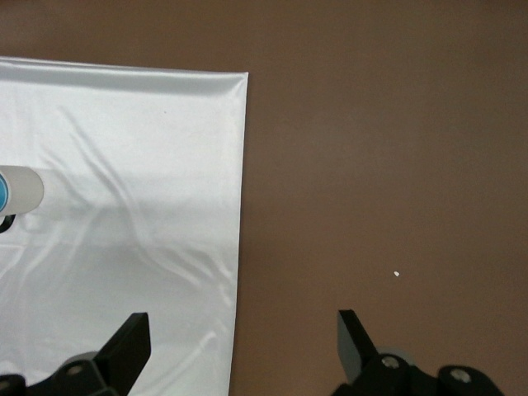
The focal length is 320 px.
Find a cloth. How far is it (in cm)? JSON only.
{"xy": [133, 148], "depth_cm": 59.0}
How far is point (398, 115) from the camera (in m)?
0.579
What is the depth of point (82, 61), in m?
0.580
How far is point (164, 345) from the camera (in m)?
0.618
